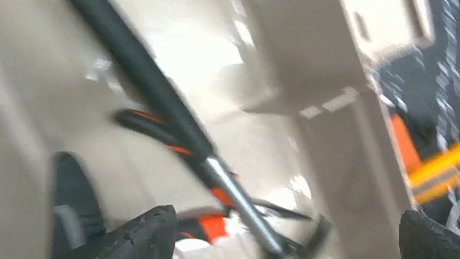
Teleop check — nudging the hand 200 millimetres forward, would it still be short of the hammer near x=175, y=122?
A: Yes
B: No
=> B
Say whether the hammer near x=175, y=122 is left of the gripper.
A: No
B: Yes
=> B
